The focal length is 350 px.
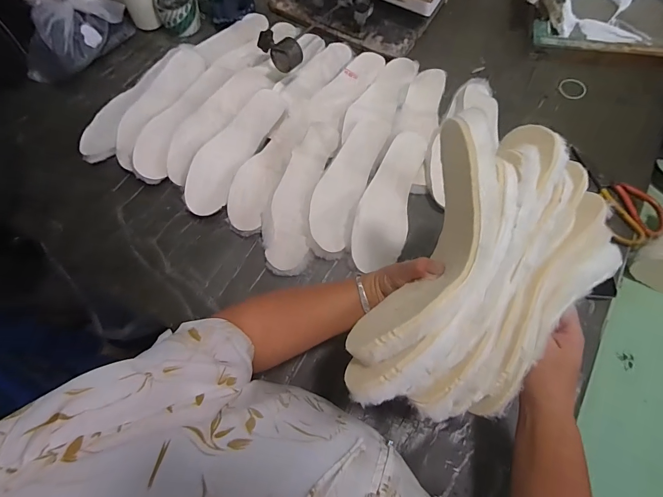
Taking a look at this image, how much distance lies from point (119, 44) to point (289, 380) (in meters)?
0.769

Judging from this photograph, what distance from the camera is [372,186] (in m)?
0.588

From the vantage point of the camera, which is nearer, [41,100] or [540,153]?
[540,153]

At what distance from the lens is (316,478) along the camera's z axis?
279mm

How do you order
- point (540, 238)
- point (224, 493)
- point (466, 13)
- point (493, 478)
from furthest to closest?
point (466, 13), point (493, 478), point (540, 238), point (224, 493)

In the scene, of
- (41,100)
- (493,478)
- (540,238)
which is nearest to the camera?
(540,238)

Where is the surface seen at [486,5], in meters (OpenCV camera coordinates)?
(0.347, -0.543, 0.784)

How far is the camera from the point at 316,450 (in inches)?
11.98

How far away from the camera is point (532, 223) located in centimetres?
33.3

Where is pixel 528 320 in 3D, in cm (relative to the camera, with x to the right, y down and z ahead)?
(19.6, 7.2, 34.9)

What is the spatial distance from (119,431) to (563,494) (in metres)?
0.391

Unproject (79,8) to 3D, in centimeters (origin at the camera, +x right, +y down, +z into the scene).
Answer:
(-48.8, -46.5, 68.0)

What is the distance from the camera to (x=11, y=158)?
0.623 m

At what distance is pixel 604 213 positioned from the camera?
14.76 inches

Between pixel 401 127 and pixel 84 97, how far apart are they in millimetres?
648

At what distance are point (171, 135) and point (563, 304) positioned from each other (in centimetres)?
63.5

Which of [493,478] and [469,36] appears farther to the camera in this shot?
[469,36]

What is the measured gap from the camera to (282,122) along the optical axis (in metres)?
0.643

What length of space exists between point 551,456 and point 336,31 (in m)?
0.809

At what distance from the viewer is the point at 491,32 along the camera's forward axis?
29.41 inches

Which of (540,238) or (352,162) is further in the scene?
(352,162)

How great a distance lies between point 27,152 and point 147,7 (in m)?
0.380

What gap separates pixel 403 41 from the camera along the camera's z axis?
2.420 ft
